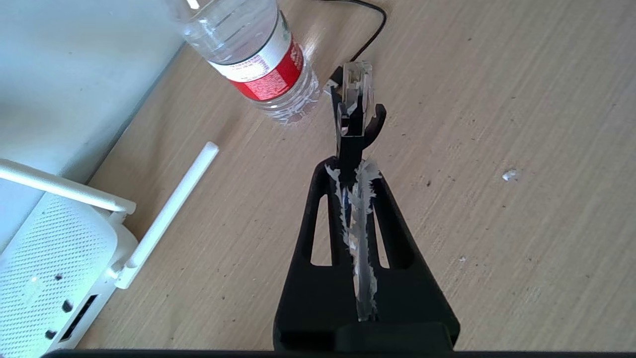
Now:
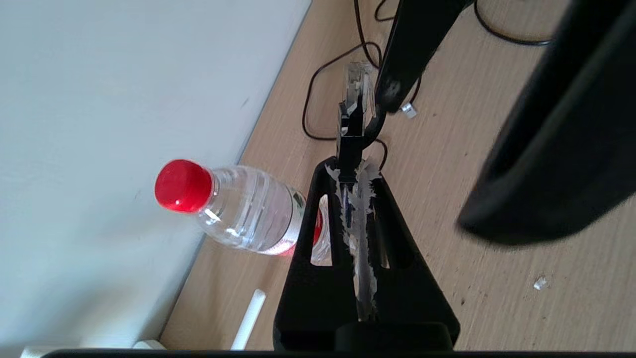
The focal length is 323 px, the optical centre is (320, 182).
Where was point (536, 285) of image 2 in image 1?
[505, 176]
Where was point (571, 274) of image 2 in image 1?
[541, 170]
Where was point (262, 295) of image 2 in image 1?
[215, 148]
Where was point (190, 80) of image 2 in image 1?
out of view
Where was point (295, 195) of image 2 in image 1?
[282, 13]
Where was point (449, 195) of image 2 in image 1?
[441, 77]
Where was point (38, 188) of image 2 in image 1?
out of view
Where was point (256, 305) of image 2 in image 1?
[205, 157]
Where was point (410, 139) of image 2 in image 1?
[414, 14]
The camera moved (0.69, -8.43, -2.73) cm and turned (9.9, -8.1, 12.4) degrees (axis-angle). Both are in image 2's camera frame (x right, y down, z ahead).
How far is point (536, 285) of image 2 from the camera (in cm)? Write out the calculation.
In image 1: (505, 176)
Lens distortion: small
Without the rotation = (505, 176) rotated by (-9.9, 8.1, -12.4) degrees = (571, 185)
Disparity in y = 185 − 285 = -100 px
Pixels from centre = 185 − 182 = 3 px
Depth = (focal length × move down − pixels from centre × move ahead) ÷ disparity = (323 × (-8.43) − 3 × (-2.73)) ÷ (-100) = (-2722.89 − (-8.19)) ÷ (-100) = -2714.7 ÷ (-100) = 27.1 cm
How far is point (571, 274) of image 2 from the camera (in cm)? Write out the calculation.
In image 1: (541, 170)
Lens distortion: small
Without the rotation = (541, 170) rotated by (-9.9, 8.1, -12.4) degrees = (611, 169)
Disparity in y = 169 − 274 = -105 px
Pixels from centre = 169 − 182 = -13 px
Depth = (focal length × move down − pixels from centre × move ahead) ÷ disparity = (323 × (-8.43) − (-13) × (-2.73)) ÷ (-105) = (-2722.89 − 35.49) ÷ (-105) = -2758.38 ÷ (-105) = 26.3 cm
